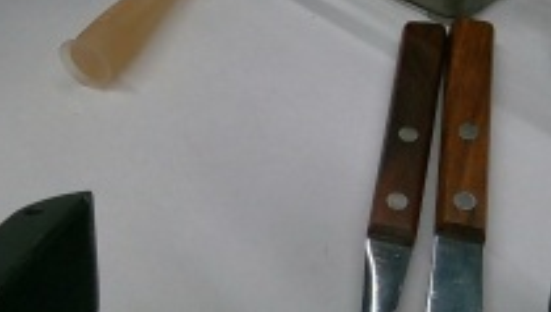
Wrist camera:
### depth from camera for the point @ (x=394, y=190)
16.1 cm

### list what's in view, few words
two wooden-handled metal utensils, tan rubbery tube, dark gripper-like part, part of a greyish object at top

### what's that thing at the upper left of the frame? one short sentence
It's a tan, translucent, rubbery-looking tube with a flared end.

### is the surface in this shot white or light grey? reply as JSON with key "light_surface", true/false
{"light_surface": true}

